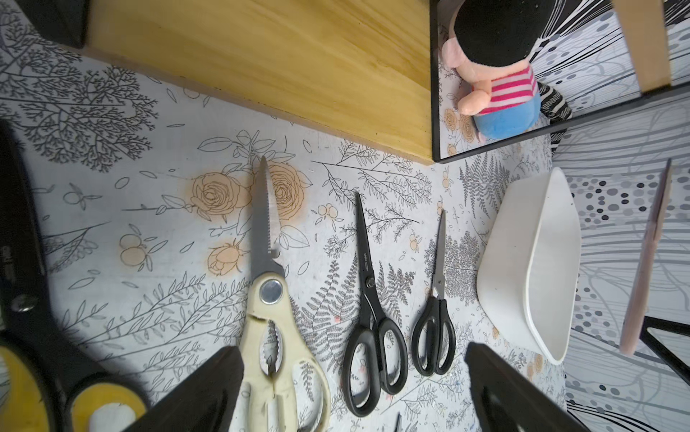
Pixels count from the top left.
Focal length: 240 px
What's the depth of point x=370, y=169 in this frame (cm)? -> Depth: 23.3 centimetres.
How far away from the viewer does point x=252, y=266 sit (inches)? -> Close to 6.4 inches.
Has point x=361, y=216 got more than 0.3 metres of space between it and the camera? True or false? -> False.
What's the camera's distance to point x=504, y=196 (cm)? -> Point x=504, y=196 sits about 40.1 centimetres away.
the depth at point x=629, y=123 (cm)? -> 52.9 centimetres, roughly.
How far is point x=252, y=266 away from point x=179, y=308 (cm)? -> About 4.4 centimetres, straight-line.
